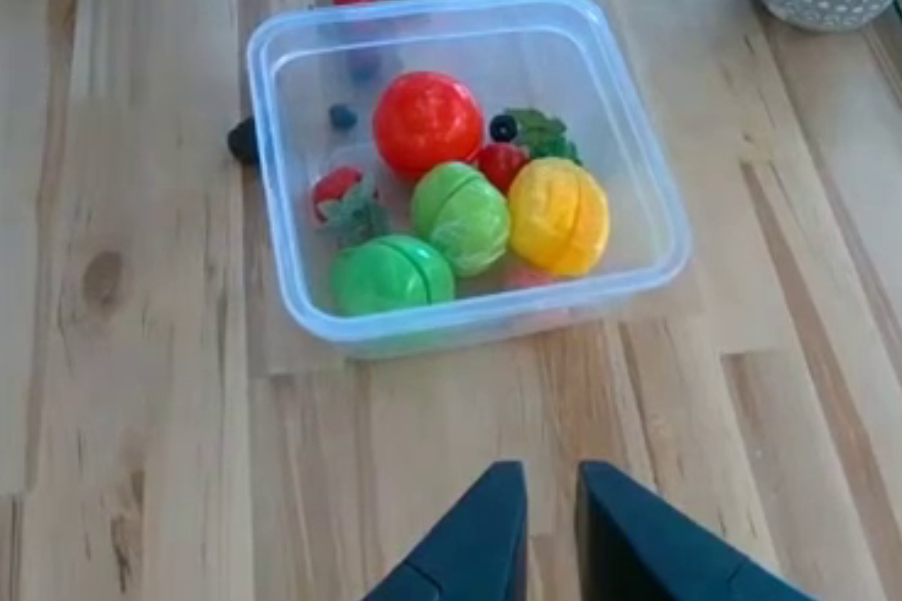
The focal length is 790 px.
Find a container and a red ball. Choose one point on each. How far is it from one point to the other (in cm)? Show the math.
Container: pixel (523, 40), depth: about 41.0 cm
Red ball: pixel (430, 111), depth: about 38.3 cm
Difference in the image plane: about 6.5 cm
Depth difference = 41.0 - 38.3 = 2.7 cm
Straight-line distance = sqrt(difference in the image plane^2 + depth difference^2) = sqrt(6.5^2 + 2.7^2) = 7.0 cm
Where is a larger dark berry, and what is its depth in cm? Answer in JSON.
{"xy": [506, 131], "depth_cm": 40.0}
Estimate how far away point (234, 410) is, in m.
0.371
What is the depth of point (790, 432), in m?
0.390
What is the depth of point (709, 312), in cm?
41.8
